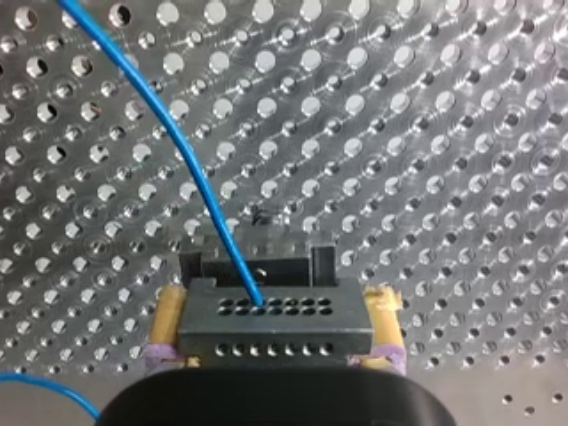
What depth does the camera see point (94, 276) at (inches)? 11.1 in
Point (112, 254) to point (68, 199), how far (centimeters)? 3.6 cm
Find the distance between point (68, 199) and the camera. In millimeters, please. 263 mm
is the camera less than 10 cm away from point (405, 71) No
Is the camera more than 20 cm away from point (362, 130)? Yes
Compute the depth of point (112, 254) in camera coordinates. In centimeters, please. 27.6 cm
